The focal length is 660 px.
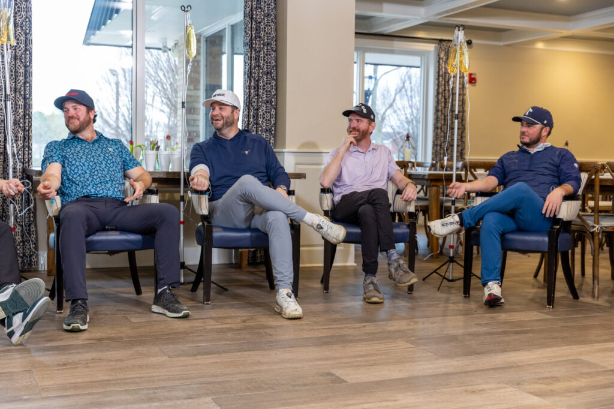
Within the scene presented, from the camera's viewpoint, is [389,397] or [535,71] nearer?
[389,397]

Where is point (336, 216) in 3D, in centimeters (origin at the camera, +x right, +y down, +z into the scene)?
(18, 7, 414)

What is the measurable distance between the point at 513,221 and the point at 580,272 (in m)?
1.62

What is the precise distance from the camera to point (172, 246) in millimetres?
3389

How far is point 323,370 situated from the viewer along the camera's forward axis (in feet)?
8.11

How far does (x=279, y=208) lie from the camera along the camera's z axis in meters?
3.55

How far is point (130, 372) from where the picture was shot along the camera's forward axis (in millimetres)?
2402

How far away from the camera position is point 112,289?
402cm

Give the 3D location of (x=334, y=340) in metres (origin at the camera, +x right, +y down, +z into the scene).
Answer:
(0.12, 0.60, 2.91)

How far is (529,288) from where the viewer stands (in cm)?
436

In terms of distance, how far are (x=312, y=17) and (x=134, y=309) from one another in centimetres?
263

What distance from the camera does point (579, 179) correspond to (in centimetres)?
390

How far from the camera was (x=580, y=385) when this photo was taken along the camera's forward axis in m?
2.34

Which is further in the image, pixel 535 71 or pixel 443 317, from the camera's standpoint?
pixel 535 71

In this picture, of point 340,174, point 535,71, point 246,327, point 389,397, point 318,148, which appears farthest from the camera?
point 535,71

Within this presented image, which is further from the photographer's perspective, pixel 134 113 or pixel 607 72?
pixel 607 72

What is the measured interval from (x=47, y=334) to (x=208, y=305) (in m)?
0.93

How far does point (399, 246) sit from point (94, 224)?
423cm

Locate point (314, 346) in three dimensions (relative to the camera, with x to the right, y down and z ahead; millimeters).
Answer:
(32, 607, 2811)

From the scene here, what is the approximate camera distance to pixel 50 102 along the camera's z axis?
189 inches

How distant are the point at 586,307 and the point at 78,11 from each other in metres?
3.99

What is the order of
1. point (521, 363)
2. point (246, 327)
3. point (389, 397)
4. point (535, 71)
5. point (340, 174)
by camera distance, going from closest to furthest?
point (389, 397), point (521, 363), point (246, 327), point (340, 174), point (535, 71)

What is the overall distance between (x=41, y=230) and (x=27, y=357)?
236 centimetres
